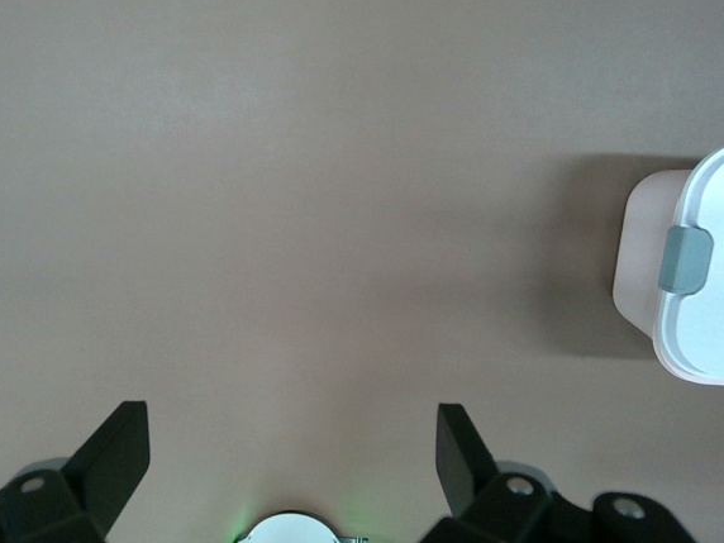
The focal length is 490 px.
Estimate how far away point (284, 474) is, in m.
0.700
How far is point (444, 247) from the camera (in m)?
0.628
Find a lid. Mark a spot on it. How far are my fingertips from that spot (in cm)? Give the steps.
Where the fingertips would meet: pixel (292, 430), depth ≈ 16.4 cm
Lid: pixel (689, 337), depth ≈ 48.2 cm
Ahead = object depth − fingertip depth = 48.2 − 16.4 = 31.8 cm
Right of the fingertips ≈ 37.3 cm
Down from the fingertips ≈ 3.0 cm
Distance = √(ahead² + right² + down²) = √(31.8² + 37.3² + 3.0²) = 49.1 cm
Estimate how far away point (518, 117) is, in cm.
59.3
